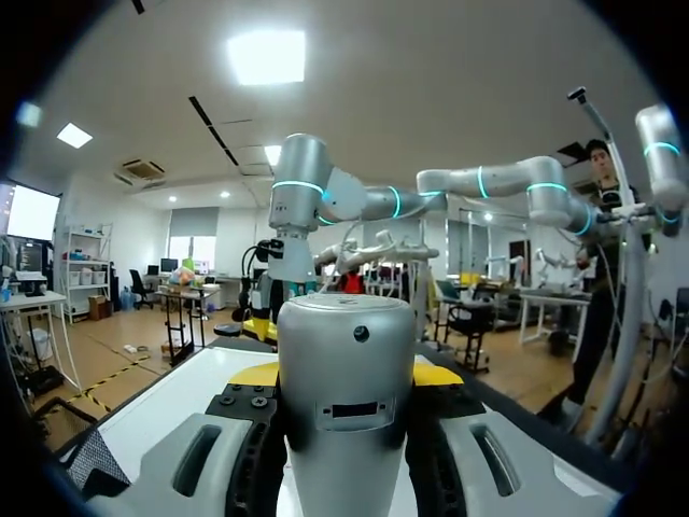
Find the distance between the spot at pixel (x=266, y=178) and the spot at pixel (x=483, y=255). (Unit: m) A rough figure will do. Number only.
4.69

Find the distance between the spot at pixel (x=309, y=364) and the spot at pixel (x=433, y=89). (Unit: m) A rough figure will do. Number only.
2.36

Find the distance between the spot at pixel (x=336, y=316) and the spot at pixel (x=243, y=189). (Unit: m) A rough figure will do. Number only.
4.56

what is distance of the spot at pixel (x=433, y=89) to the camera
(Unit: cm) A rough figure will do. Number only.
154

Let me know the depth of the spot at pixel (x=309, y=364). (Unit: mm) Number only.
67

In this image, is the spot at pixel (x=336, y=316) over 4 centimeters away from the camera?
yes

